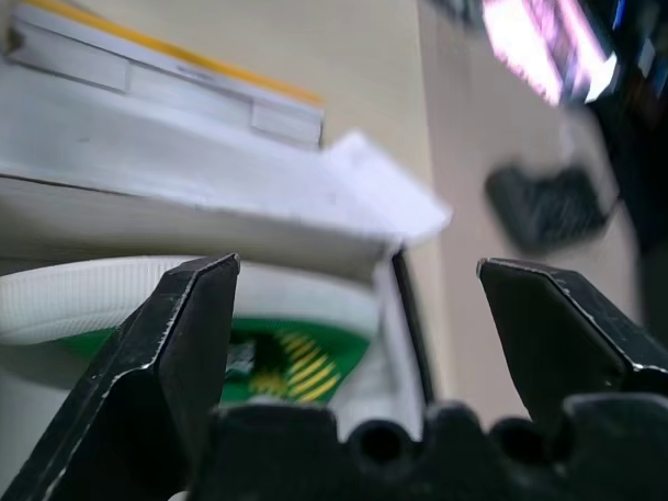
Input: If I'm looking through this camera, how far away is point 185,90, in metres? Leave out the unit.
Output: 0.227
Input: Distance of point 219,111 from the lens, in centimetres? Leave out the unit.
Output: 23.5
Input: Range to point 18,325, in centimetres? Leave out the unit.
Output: 11.7
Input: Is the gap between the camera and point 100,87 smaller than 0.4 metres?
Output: yes
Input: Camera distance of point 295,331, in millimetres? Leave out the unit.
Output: 167
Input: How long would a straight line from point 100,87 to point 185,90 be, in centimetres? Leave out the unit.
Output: 4.2
